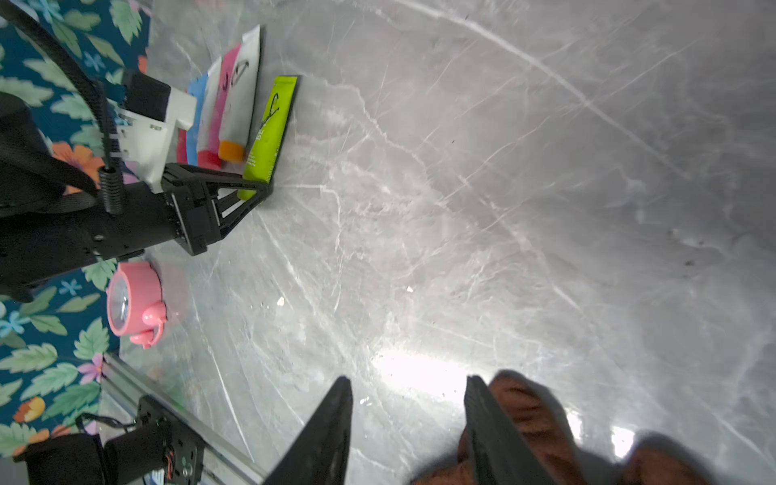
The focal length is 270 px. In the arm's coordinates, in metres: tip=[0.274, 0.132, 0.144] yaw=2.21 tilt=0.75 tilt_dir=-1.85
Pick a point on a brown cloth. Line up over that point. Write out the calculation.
Brown cloth: pixel (653, 467)
Where the gripper would land: (485, 324)
Offset right in the image ≈ 0.094 m
Offset up in the image ≈ -0.066 m
Image right, in the arm's axes = (cos(yaw), sin(yaw)) = (cos(2.21), sin(2.21)) = (-0.597, 0.803)
Image up, in the arm's axes = (-sin(yaw), cos(yaw)) = (-0.803, -0.597)
Move = offset right · image right + offset up · image up = 0.094 · (-0.597, 0.803) + (-0.066) · (-0.803, -0.597) = (-0.003, 0.115) m
New position = tip + move = (0.274, 0.132) + (-0.003, 0.115) = (0.271, 0.247) m
Distance to move = √((-0.003)² + 0.115²) = 0.115 m
Lined up before moving (within 0.02 m)? 0.115 ≥ 0.02, so no
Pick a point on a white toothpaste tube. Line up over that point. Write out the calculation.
White toothpaste tube: pixel (238, 110)
Where the gripper would land: (485, 324)
Offset right in the image ≈ -0.305 m
Offset up in the image ≈ 0.234 m
Image right, in the arm's axes = (cos(yaw), sin(yaw)) = (cos(2.21), sin(2.21)) = (-0.597, 0.803)
Image up, in the arm's axes = (-sin(yaw), cos(yaw)) = (-0.803, -0.597)
Move = offset right · image right + offset up · image up = -0.305 · (-0.597, 0.803) + 0.234 · (-0.803, -0.597) = (-0.006, -0.385) m
New position = tip + move = (0.274, 0.132) + (-0.006, -0.385) = (0.268, -0.253) m
Distance to move = √((-0.006)² + (-0.385)²) = 0.385 m
Lined up before moving (within 0.02 m)? 0.385 ≥ 0.02, so no
